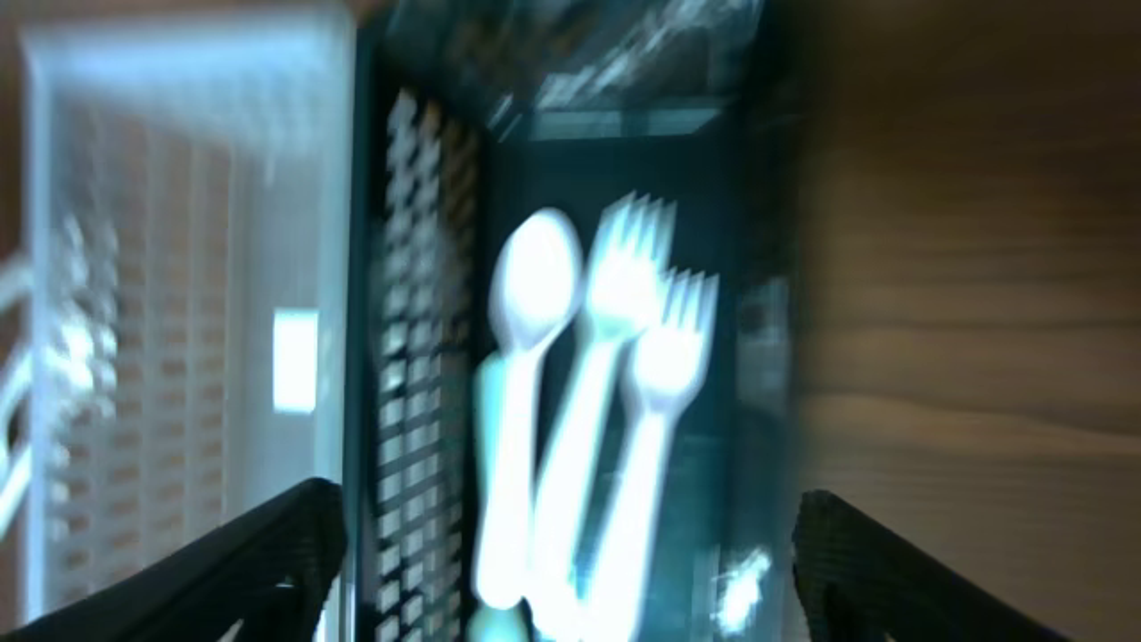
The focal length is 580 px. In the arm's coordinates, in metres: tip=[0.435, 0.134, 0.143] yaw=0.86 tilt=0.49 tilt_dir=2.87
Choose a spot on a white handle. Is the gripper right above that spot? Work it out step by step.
White handle: at (619, 573)
Spot straight below the gripper: (644, 413)
Offset right in the picture: about -0.010 m
Offset up in the picture: about -0.064 m
Picture right, in the arm's axes = (cos(yaw), sin(yaw)) = (cos(0.86), sin(0.86)) = (0.652, 0.758)
Picture up, in the arm's axes = (-sin(yaw), cos(yaw)) = (-0.758, 0.652)
Move = offset right * picture right + offset up * picture up = -0.010 * (0.652, 0.758) + (-0.064) * (-0.758, 0.652) = (0.042, -0.049) m
Target = tip + move = (0.435, 0.134) + (0.042, -0.049) = (0.477, 0.085) m
Distance to move = sqrt(0.042^2 + (-0.049)^2) = 0.065 m
Lined up (within 0.02 m)? 0.065 >= 0.02, so no
